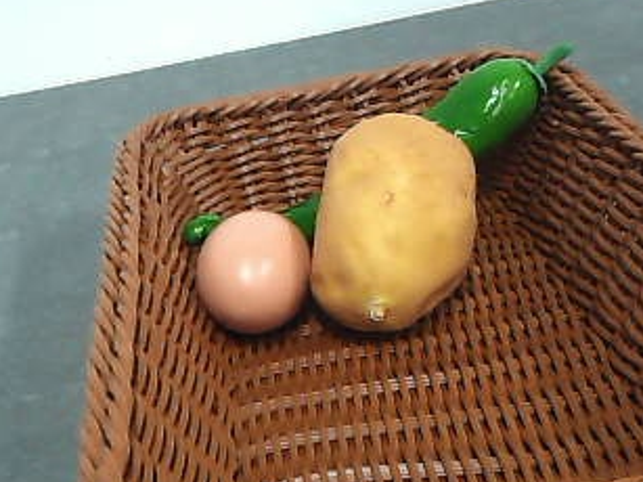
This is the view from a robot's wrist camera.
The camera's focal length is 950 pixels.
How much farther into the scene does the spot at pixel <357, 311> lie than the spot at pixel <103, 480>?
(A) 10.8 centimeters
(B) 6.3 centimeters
(A)
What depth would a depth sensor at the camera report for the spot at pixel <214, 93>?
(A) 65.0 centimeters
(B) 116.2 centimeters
(A)
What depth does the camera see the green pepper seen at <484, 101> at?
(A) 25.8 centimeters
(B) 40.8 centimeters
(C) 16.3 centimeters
(B)
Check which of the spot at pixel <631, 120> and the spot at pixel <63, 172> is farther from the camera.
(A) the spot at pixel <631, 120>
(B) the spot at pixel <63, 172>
(B)
